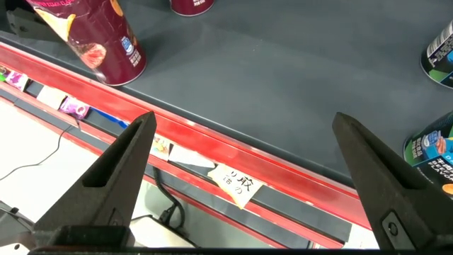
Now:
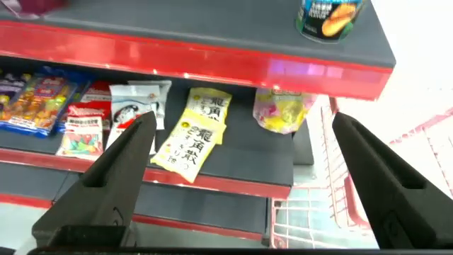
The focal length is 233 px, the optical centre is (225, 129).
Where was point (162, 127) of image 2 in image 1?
hidden
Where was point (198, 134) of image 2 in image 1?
hidden
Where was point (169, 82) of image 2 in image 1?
hidden
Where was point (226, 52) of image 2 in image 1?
[298, 175]
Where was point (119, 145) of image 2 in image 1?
on the gripper
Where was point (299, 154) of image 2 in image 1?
hidden
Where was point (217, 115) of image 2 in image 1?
hidden
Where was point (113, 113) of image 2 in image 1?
hidden
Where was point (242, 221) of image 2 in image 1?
[285, 237]
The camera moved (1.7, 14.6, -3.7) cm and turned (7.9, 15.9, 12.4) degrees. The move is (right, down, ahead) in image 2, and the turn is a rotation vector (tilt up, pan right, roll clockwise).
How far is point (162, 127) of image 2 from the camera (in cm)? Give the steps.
Same point in image 1: hidden, so can't triangulate
Estimated depth: about 67.2 cm
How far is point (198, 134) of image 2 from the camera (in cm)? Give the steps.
Same point in image 1: hidden, so can't triangulate
Estimated depth: about 65.4 cm
